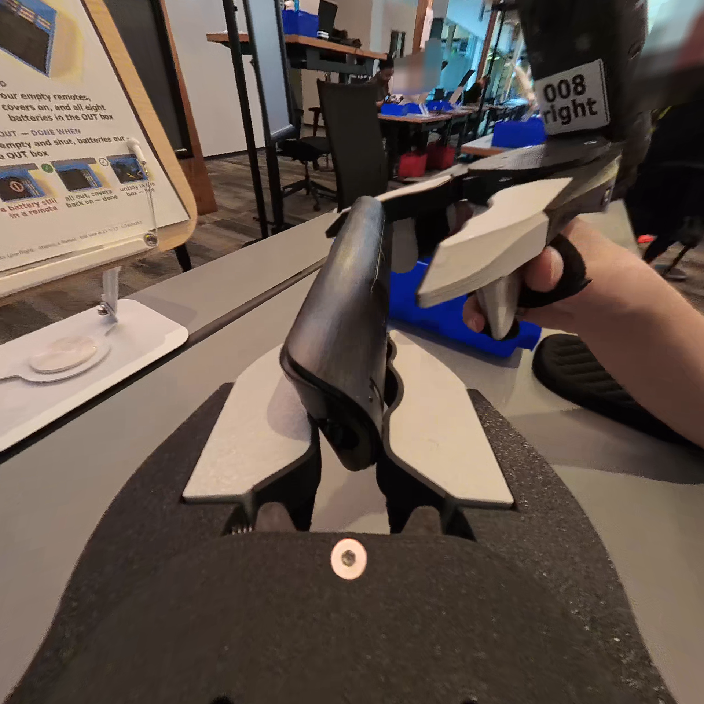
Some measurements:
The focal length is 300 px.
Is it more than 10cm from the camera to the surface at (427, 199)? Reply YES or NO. YES.
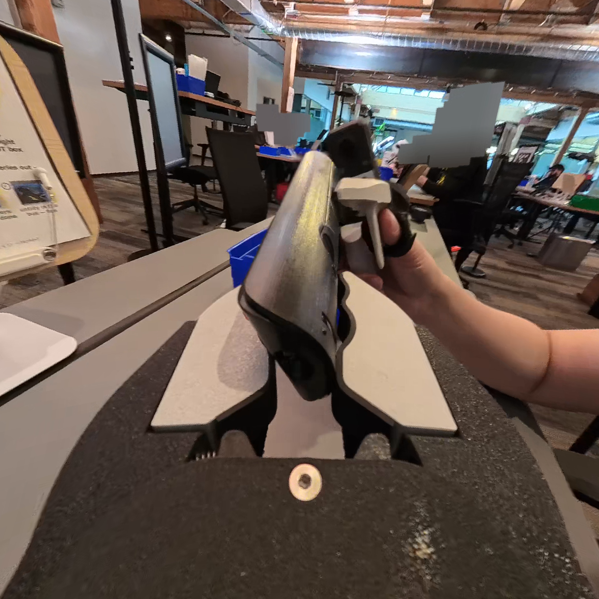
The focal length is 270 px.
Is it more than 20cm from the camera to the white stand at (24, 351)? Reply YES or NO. YES.
